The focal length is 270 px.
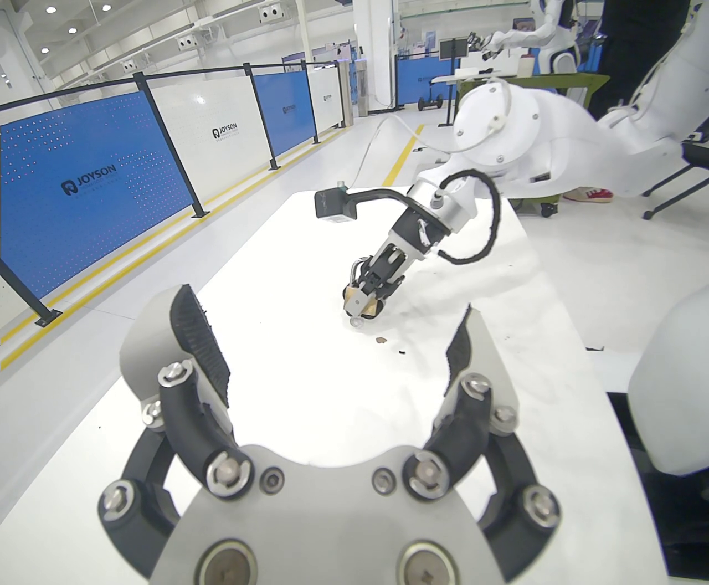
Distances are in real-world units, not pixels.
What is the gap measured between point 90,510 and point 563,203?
8.676 ft

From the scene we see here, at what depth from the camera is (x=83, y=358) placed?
131.4 centimetres

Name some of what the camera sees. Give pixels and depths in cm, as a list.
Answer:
- flat white table [311,383]: 31.8 cm
- padlock [358,301]: 33.9 cm

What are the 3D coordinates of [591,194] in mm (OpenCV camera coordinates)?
(1854, -734, 1790)

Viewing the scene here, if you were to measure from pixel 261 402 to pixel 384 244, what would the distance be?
0.760ft

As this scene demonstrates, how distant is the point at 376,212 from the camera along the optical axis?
0.654m

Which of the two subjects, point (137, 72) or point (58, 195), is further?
point (137, 72)

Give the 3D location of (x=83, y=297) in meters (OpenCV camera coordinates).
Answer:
(-1.719, 0.009, 1.718)

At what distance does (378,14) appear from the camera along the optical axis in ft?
13.834

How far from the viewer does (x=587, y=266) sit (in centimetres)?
132.4

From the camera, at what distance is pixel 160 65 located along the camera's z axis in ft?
13.839

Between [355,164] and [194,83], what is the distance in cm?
182.9

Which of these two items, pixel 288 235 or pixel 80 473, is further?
pixel 288 235

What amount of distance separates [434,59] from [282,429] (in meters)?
6.244

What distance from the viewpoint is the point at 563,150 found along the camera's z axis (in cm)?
23.5

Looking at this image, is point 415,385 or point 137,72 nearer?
point 415,385

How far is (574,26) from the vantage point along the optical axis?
1.550m

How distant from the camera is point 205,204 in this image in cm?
268.3
